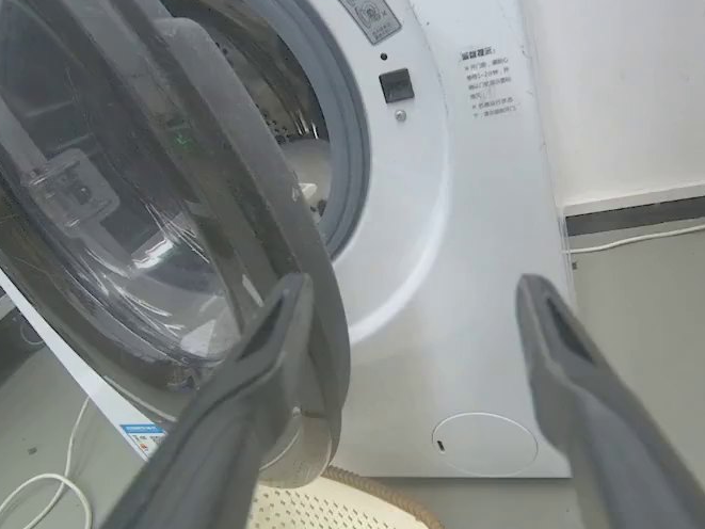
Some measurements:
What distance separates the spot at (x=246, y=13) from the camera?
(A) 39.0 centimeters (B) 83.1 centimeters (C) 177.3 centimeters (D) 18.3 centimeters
A
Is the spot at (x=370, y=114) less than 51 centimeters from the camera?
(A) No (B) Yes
B
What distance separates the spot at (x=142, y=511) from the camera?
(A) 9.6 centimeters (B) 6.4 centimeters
B
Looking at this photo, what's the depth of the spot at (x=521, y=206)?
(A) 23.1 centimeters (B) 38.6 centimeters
B
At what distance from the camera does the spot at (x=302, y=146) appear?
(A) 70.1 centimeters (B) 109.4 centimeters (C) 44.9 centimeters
C
